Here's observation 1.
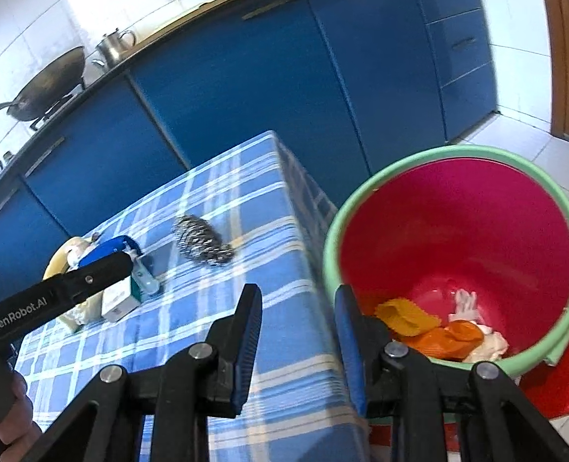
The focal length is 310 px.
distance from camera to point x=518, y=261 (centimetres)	29
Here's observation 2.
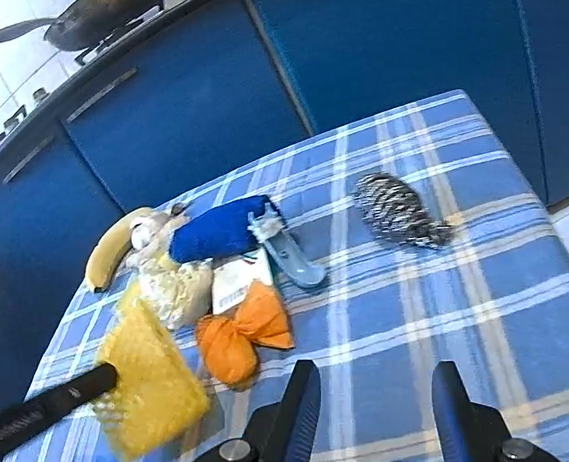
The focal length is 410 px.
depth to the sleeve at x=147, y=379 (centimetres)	23
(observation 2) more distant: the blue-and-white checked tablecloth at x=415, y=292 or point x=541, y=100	point x=541, y=100
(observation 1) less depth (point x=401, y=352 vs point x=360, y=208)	point x=401, y=352
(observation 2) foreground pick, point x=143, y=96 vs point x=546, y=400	point x=546, y=400
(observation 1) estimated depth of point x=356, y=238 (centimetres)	30
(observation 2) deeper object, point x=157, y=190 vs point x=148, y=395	point x=157, y=190
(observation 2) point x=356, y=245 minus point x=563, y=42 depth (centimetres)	-35
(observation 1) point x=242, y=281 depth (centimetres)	27
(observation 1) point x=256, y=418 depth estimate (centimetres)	17
